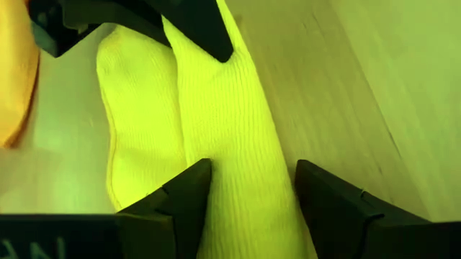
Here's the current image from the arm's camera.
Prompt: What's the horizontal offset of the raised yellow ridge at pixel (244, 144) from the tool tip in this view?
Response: 0.5 cm to the left

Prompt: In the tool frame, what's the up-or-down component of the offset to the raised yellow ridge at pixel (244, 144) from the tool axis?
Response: 1.6 cm up

